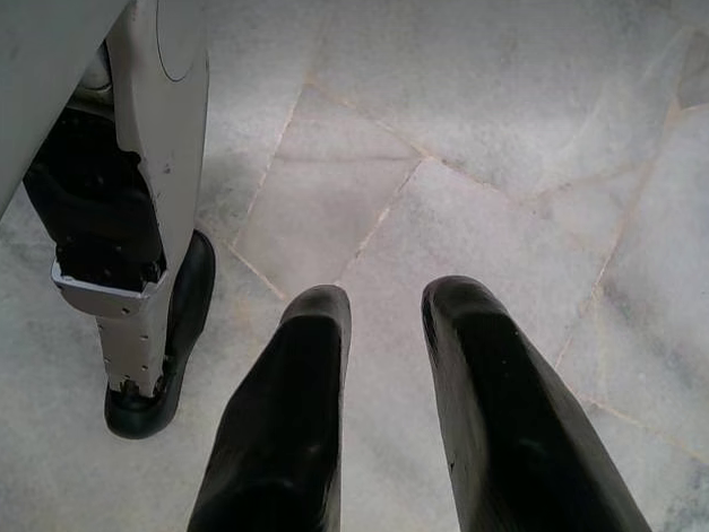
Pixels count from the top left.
Question: Which of the spot at (161, 149) and the spot at (606, 403) is at the front, depth-wise?
Answer: The spot at (161, 149)

Question: Work out how far the spot at (515, 111) is from the camera's viewpoint.
Answer: Around 54.9 cm

Question: The spot at (150, 94) is how far from the camera?
Answer: Around 17.6 cm

Question: distance from camera to the spot at (451, 212)?
Answer: Around 54.8 cm

